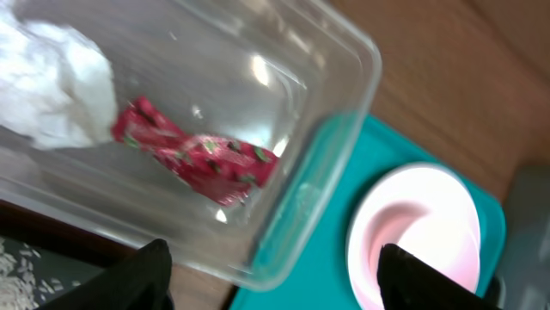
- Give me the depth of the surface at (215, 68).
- ~26.4 cm
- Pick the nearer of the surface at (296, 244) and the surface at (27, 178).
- The surface at (296, 244)
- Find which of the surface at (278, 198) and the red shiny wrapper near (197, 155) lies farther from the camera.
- The surface at (278, 198)
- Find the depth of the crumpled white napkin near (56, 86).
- ~19.5 cm
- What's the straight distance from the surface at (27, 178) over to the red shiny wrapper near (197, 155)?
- ~13.8 cm
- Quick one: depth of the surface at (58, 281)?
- ~22.8 cm
